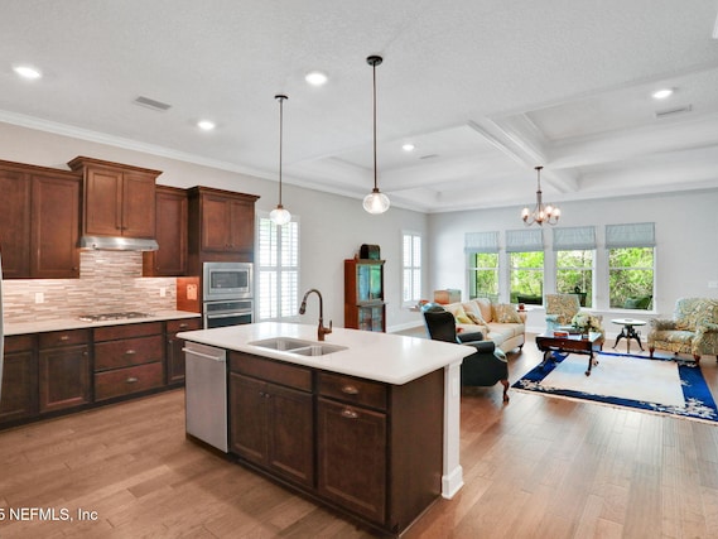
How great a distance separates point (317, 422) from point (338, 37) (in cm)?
242

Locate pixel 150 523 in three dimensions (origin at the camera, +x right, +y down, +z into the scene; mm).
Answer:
(-1182, 1441, 2350)

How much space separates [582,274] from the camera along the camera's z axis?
842cm

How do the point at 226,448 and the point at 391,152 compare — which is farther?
the point at 391,152

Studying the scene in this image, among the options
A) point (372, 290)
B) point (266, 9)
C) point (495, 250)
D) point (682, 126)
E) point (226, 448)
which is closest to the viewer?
point (266, 9)

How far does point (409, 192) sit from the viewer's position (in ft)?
29.0

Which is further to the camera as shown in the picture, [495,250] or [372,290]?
[495,250]

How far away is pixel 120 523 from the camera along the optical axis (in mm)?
2351

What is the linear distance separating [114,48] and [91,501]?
2.95 metres

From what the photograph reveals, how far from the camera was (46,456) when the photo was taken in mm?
3172

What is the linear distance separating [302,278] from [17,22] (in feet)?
15.6

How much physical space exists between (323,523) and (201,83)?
330cm

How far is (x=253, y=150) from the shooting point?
206 inches

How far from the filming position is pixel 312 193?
23.2 feet

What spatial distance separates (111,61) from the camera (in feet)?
9.78

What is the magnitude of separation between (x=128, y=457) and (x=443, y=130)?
4.45m

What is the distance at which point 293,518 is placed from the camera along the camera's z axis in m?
2.38

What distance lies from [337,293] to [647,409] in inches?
189

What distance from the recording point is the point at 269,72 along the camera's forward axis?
3.15 meters

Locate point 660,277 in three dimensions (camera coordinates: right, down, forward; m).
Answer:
(5.60, 0.14, 7.59)

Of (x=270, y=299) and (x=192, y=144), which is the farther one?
(x=270, y=299)

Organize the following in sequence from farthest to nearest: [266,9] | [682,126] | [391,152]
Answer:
[391,152] > [682,126] > [266,9]

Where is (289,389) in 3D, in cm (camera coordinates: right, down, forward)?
(-44, 75, 259)
